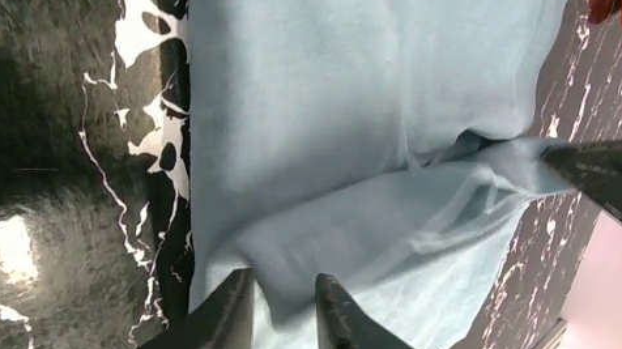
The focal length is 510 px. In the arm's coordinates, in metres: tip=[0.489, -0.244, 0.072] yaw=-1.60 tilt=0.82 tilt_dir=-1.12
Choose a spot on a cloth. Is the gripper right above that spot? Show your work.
Cloth: at (369, 32)
Going straight down, the gripper lands at: (182, 213)
Offset right in the picture ≈ 0.081 m
Offset up in the picture ≈ 0.054 m
Picture right, in the arm's axes = (cos(yaw), sin(yaw)) = (cos(-1.60), sin(-1.60)) = (-0.029, -1.000)
Picture up, in the arm's axes = (-sin(yaw), cos(yaw)) = (1.000, -0.029)
Move = offset right · picture right + offset up · picture up = 0.081 · (-0.029, -1.000) + 0.054 · (1.000, -0.029) = (0.052, -0.083) m
Target = tip + move = (0.489, -0.244) + (0.052, -0.083) = (0.541, -0.327) m
Distance to move = √(0.052² + (-0.083)²) = 0.098 m
Lined up (within 0.02 m)? 0.098 ≥ 0.02, so no
